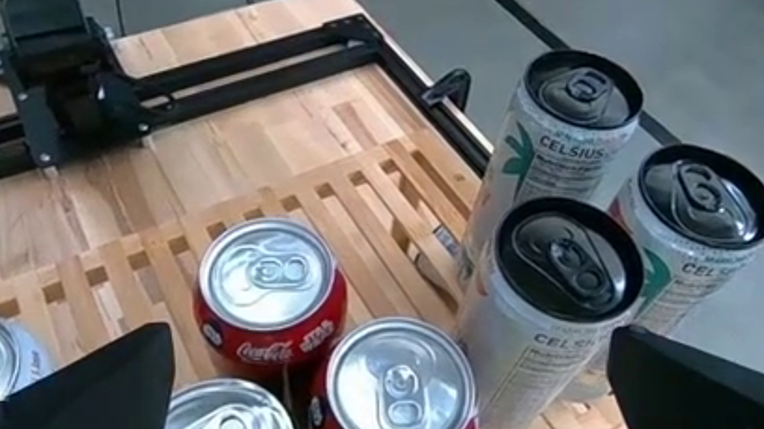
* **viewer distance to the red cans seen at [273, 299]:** 23.9 cm
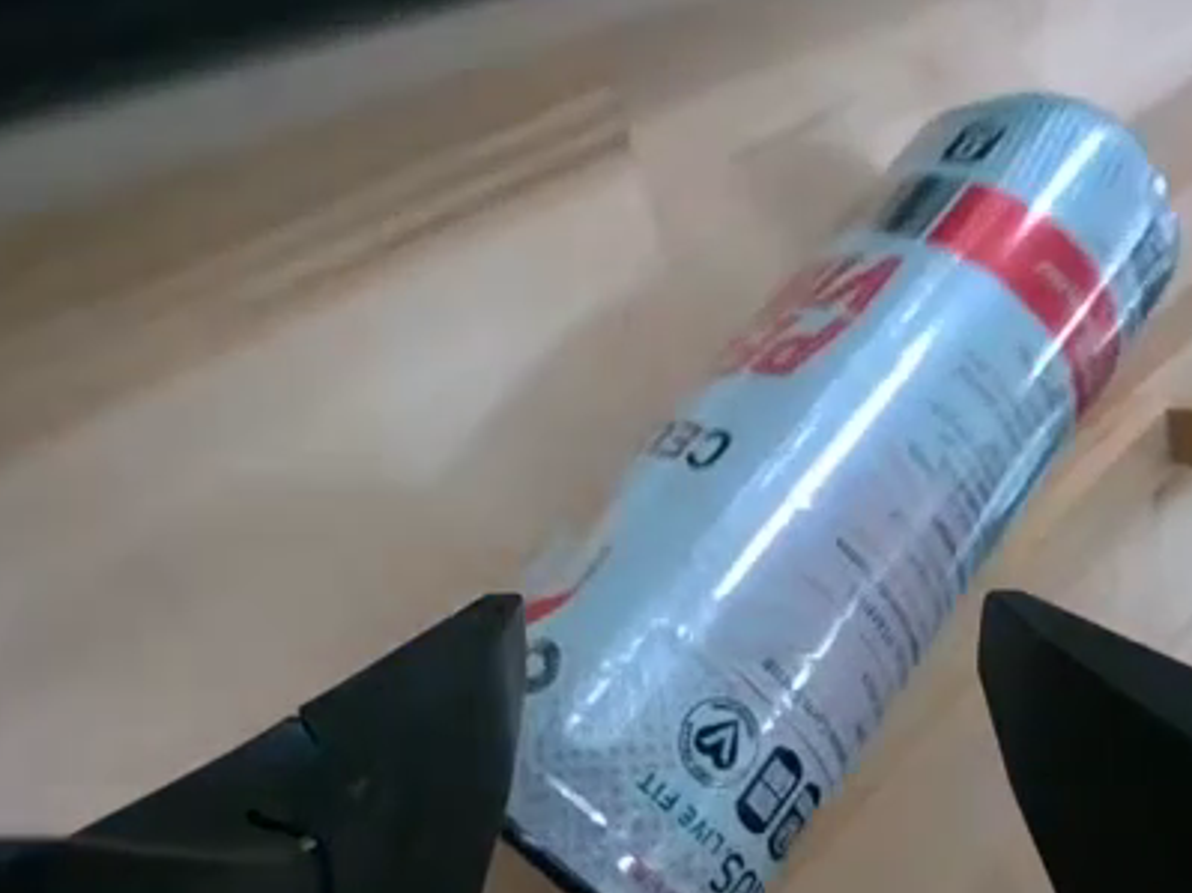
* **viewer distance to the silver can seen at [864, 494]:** 13.2 cm
